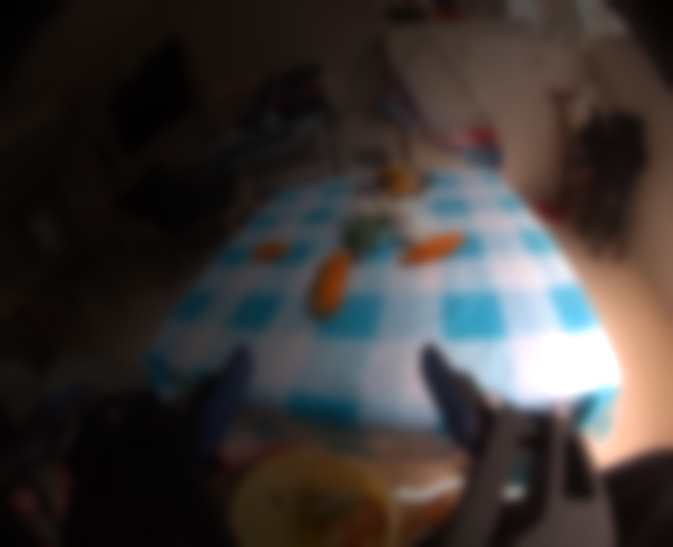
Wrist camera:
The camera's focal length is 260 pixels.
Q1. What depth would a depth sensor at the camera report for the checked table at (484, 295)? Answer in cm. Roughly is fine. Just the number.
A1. 21

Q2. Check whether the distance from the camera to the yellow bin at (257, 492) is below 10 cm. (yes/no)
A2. No

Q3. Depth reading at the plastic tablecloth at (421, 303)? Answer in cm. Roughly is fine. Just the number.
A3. 22

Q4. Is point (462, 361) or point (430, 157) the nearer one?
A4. point (462, 361)

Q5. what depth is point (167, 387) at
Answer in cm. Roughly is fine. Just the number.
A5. 26

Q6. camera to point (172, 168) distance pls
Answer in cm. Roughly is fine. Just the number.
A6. 178

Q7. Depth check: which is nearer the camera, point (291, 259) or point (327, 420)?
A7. point (327, 420)

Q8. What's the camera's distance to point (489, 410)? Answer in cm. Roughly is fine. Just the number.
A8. 6

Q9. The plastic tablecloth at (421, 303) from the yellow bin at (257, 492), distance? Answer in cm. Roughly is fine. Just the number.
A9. 35

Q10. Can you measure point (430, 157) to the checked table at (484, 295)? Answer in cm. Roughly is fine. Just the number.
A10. 118

